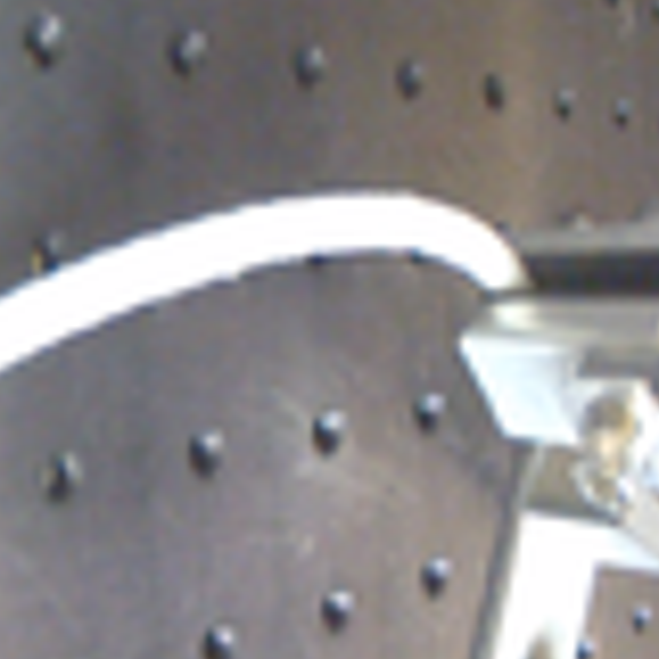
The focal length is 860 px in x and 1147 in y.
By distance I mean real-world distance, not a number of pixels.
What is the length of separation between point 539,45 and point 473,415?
2.67 inches

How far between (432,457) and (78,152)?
8.2 centimetres

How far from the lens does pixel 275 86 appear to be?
0.148 meters

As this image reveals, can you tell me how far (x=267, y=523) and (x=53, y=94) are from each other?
0.063 meters

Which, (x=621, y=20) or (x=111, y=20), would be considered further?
(x=621, y=20)

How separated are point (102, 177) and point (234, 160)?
24mm

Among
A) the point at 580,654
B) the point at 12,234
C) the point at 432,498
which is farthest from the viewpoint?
the point at 580,654

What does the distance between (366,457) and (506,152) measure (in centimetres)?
6.2

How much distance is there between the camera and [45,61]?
0.412ft

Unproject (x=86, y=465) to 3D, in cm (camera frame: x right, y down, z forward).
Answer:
(-3.6, 1.5, 12.6)

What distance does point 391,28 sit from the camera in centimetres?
16.5

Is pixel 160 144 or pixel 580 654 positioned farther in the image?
pixel 580 654

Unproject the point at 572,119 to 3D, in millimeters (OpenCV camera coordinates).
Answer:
(58, -38, 199)

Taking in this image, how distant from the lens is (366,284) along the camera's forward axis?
0.522ft

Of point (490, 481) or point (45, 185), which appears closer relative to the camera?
point (45, 185)

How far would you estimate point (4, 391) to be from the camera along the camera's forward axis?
0.388 feet

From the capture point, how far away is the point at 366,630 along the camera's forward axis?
15.7cm

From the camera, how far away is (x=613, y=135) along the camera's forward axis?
209mm

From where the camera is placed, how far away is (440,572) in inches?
6.69

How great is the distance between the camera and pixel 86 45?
0.127 m

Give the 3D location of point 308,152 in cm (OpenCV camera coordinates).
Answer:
(-0.4, -2.4, 15.2)

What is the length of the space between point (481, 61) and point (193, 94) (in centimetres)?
7.1

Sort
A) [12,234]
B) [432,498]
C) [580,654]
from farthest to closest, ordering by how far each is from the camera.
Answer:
1. [580,654]
2. [432,498]
3. [12,234]
